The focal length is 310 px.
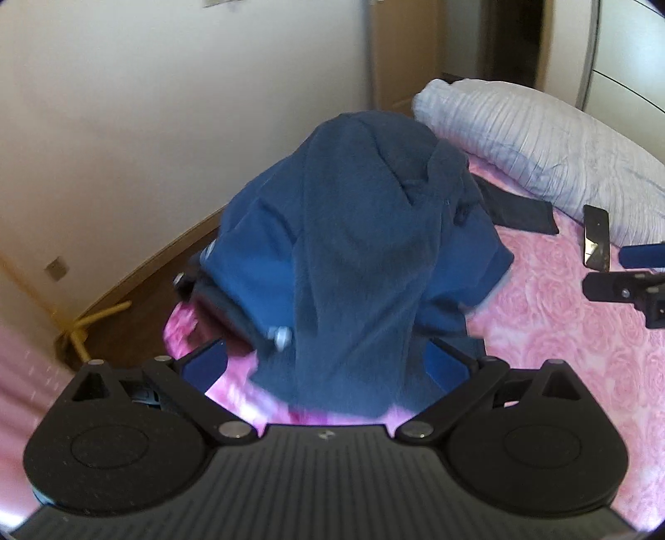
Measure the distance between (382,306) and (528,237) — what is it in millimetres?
501

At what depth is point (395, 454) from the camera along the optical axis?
2.15 inches

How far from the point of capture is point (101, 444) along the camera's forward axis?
4.6 centimetres

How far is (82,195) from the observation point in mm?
880

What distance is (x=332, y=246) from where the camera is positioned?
281 mm

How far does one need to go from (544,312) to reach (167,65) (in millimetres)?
1358

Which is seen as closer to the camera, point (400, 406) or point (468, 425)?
point (468, 425)

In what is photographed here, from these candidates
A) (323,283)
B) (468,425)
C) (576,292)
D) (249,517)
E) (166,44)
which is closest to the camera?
(249,517)

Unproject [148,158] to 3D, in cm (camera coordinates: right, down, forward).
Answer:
(-72.8, -46.9, 101.7)

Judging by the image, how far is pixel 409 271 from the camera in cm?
29.9

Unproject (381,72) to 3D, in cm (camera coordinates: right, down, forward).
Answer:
(29.9, -121.7, 155.9)

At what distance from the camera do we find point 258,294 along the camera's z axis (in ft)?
1.115

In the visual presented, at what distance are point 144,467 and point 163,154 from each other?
1.315m

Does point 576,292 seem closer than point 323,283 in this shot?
No

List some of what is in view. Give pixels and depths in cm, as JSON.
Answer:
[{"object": "pink floral bed", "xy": [574, 332], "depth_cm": 44.4}]

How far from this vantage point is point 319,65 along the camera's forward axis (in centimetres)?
132.3

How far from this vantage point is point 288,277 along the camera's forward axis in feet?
1.068

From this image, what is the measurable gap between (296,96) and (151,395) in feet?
5.189
